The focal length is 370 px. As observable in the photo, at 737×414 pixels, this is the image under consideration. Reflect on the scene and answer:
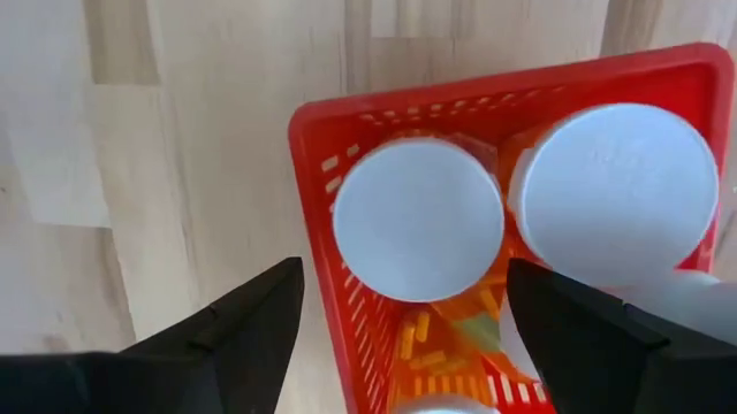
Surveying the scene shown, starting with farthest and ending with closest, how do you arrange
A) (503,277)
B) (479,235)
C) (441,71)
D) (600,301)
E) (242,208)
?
1. (242,208)
2. (441,71)
3. (503,277)
4. (479,235)
5. (600,301)

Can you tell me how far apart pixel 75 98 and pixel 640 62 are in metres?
0.218

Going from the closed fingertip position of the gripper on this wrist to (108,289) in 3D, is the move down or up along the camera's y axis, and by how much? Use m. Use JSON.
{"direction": "down", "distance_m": 0.026}

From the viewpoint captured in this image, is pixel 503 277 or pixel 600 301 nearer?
pixel 600 301

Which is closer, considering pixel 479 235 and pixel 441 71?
pixel 479 235

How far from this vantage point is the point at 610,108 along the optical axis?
0.085m

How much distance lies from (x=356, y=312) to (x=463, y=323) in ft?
0.128

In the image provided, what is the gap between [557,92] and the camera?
0.331 ft

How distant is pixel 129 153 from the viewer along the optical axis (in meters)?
0.175

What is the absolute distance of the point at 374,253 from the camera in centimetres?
10.0

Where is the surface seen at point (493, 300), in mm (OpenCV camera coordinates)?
(40, 31, 125)

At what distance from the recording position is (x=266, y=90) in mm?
160

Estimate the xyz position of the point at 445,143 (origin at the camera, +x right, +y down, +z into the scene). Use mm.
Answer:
(17, -16, 92)

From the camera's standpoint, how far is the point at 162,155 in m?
0.174

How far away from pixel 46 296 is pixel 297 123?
205mm

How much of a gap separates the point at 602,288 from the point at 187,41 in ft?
0.578

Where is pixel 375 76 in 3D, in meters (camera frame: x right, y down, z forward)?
(0.001, -0.054, 0.154)

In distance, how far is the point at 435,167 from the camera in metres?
0.093

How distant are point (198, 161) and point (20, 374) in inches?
5.94

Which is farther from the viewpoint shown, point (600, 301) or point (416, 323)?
point (416, 323)

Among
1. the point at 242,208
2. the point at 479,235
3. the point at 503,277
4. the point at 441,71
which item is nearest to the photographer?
the point at 479,235

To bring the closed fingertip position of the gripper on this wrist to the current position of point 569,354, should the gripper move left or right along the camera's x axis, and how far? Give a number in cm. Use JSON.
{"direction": "right", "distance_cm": 3.1}

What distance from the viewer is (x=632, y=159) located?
87mm

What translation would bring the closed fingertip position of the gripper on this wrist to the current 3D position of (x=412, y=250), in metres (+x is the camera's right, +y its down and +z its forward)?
(0.000, -0.007, -0.010)

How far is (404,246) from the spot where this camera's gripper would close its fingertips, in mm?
13

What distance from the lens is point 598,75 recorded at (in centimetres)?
9.4

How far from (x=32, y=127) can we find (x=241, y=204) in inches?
4.16
